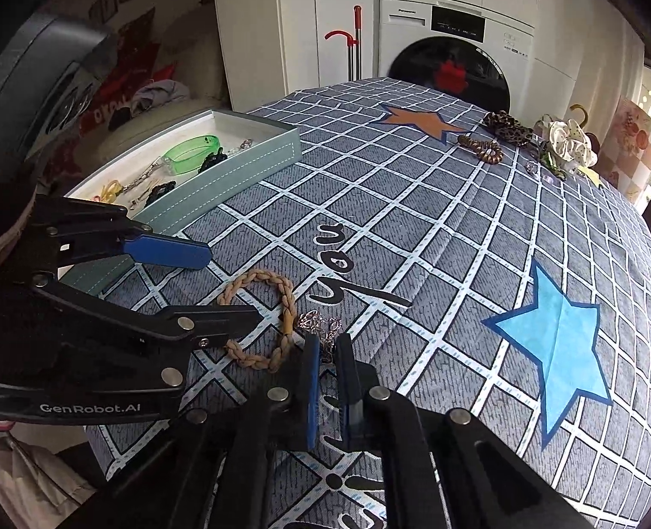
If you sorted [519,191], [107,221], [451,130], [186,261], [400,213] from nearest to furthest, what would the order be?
[107,221] → [186,261] → [400,213] → [519,191] → [451,130]

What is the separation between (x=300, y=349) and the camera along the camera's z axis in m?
0.13

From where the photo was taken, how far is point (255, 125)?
0.896ft

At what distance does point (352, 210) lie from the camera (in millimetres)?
197

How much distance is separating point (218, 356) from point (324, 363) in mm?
56

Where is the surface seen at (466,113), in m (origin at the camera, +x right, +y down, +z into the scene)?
(0.268, -0.292, 0.391)

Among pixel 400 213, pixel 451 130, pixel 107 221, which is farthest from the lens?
pixel 451 130

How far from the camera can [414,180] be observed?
0.732ft

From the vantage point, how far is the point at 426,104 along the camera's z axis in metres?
0.40

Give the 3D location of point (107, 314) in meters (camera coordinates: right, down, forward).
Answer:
(-0.074, 0.016, 0.066)

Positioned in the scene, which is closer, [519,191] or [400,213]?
[400,213]

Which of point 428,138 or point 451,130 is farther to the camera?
point 451,130

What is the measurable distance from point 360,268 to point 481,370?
0.09m

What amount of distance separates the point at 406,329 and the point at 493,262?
0.294ft

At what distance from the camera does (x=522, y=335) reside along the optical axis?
124 millimetres

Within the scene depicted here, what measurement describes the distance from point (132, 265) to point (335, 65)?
114.1cm

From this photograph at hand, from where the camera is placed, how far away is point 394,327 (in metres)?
0.14

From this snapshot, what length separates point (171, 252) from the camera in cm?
14.5

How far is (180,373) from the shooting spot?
0.219 ft

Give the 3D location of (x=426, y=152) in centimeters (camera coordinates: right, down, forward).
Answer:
(11.3, -12.7, 26.3)

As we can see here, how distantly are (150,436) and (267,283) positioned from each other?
0.12 m

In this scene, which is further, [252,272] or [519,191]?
[519,191]

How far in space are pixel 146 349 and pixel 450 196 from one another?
0.772 feet
